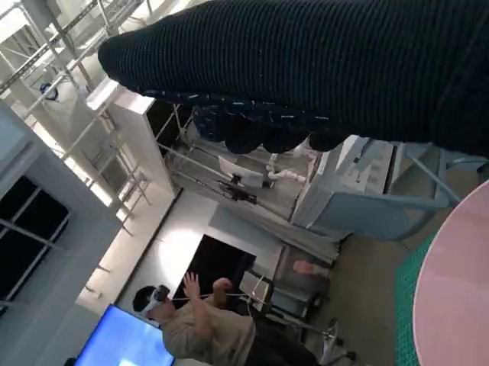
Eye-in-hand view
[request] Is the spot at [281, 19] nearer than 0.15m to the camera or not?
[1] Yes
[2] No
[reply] 1
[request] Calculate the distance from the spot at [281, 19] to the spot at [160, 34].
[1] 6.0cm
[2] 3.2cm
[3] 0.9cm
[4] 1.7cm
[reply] 2
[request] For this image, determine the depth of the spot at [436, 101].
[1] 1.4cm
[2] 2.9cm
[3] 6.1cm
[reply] 3
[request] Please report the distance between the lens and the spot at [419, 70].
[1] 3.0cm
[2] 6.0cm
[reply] 2
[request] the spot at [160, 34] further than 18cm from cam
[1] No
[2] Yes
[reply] 1
